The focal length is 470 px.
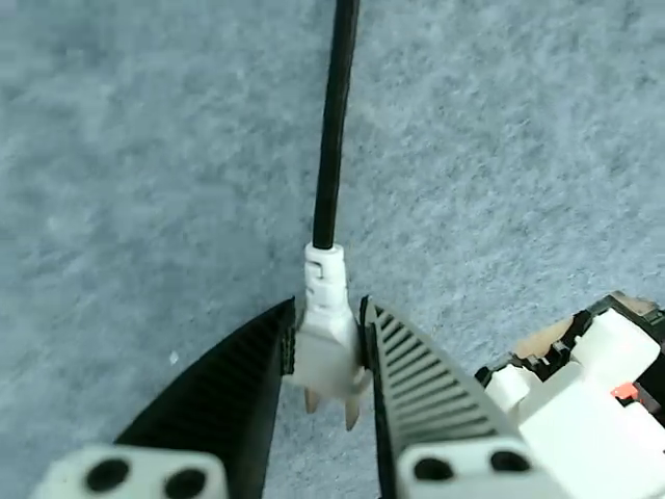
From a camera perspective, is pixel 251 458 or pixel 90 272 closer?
pixel 251 458

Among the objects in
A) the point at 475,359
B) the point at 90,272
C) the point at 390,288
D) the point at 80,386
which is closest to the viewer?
the point at 90,272

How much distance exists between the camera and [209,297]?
0.413 feet

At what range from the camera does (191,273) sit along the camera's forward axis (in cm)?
11.9

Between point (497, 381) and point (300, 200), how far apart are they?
0.493ft

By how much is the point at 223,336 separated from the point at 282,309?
0.025 metres

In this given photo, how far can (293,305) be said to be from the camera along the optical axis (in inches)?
5.02

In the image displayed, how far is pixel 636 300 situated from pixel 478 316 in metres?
0.099

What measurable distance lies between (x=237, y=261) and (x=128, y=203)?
3.1 centimetres

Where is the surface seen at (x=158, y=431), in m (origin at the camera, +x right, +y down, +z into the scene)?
(-0.030, 0.032, 0.082)

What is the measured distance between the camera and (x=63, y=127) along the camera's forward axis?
0.289ft

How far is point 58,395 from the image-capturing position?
0.418 ft

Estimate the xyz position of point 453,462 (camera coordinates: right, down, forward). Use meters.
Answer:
(0.019, 0.034, 0.075)

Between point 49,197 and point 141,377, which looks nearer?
point 49,197

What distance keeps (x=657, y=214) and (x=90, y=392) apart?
0.209 m

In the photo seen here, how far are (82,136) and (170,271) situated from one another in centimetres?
3.8

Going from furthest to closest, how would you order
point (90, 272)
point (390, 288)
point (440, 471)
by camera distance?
point (390, 288) > point (90, 272) > point (440, 471)

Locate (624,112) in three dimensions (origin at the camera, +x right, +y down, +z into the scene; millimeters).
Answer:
(87, -40, 139)

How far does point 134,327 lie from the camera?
12.3 centimetres

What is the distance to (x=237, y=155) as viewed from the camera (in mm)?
104

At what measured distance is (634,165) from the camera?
15.8cm

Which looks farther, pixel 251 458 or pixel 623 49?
pixel 623 49

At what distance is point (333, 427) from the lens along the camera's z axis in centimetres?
20.0
